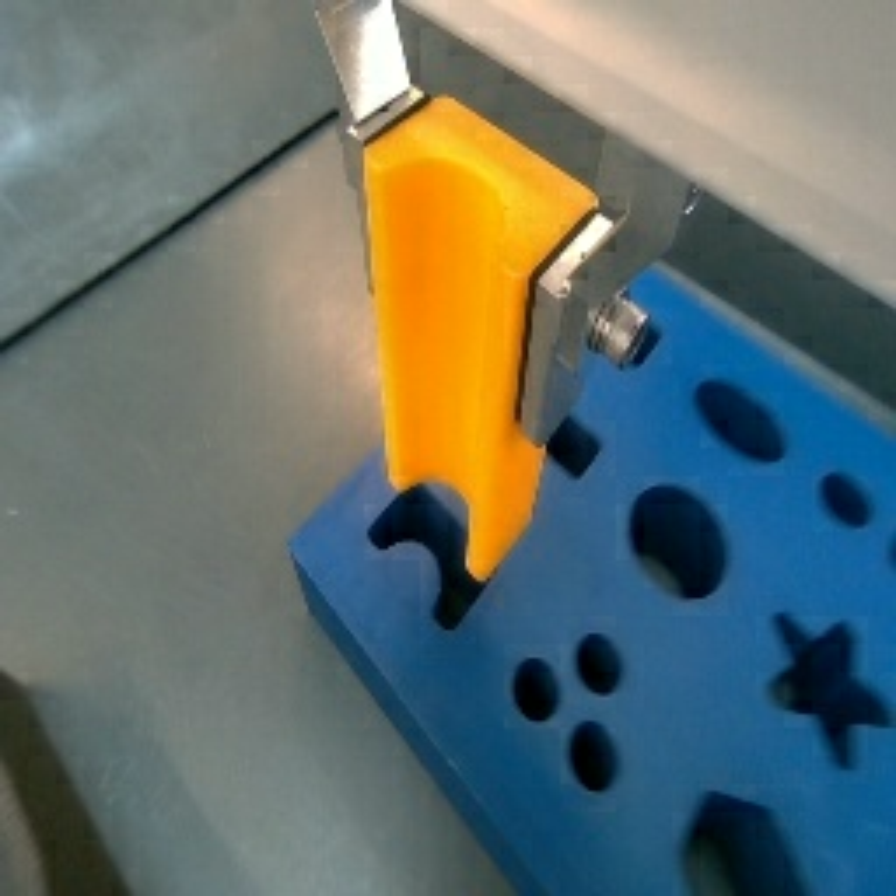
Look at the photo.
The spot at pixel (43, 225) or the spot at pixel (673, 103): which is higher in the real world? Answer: The spot at pixel (673, 103)
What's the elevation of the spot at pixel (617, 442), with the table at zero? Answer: Around 0.047 m
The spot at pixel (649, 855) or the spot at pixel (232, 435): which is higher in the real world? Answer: The spot at pixel (649, 855)
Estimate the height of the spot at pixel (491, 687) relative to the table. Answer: Around 0.048 m
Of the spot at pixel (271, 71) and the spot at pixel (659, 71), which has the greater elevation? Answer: The spot at pixel (659, 71)
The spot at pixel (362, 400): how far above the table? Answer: Around 0.000 m
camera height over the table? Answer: Around 0.257 m
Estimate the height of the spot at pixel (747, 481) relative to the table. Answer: Around 0.047 m
